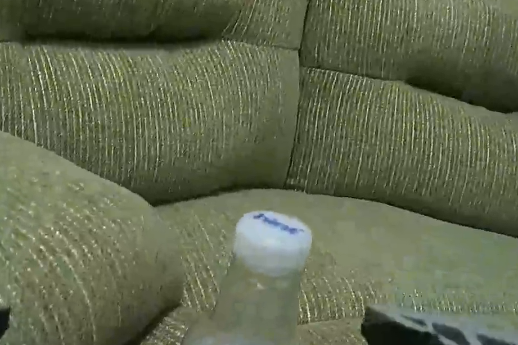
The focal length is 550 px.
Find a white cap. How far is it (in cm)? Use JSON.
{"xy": [271, 244], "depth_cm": 23.7}
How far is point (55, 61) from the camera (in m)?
0.625
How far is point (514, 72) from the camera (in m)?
0.864
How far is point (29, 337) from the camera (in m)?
0.244
